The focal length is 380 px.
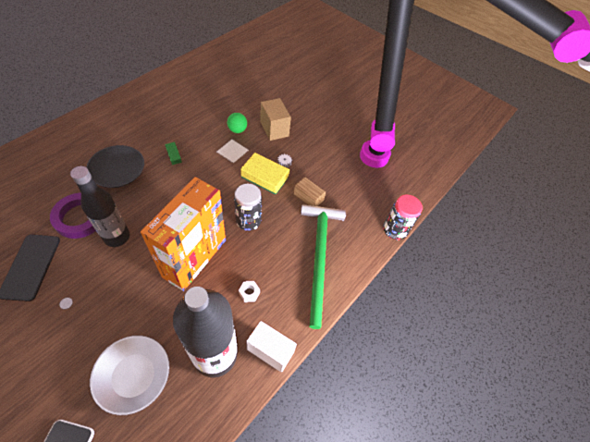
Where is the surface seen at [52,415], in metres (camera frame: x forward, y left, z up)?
(0.695, 0.439, -0.352)

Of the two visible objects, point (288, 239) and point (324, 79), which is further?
point (324, 79)

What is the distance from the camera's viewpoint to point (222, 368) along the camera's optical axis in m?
0.712

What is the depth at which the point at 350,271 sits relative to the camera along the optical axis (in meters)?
0.908

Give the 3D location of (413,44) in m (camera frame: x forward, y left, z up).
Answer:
(2.600, -0.803, 1.192)

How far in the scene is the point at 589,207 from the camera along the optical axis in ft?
6.389

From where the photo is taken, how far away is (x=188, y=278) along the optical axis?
83.2 cm

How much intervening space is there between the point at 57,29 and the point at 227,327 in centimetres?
258.2

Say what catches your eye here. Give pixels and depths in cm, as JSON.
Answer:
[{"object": "ball", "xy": [237, 122], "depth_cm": 107.3}, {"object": "jar", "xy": [402, 216], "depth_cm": 88.8}, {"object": "bottle", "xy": [100, 209], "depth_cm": 77.0}, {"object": "nut", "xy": [246, 287], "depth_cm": 85.1}]

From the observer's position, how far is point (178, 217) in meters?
0.712

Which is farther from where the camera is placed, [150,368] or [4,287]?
[4,287]

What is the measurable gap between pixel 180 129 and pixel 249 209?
40.7 centimetres

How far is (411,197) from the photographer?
0.902 meters

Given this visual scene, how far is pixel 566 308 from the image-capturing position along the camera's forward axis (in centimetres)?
162.6

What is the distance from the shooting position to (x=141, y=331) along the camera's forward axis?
31.06 inches

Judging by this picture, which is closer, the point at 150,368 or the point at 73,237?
the point at 150,368

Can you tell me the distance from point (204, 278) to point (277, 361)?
260 millimetres

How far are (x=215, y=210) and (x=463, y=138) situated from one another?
32.91 inches
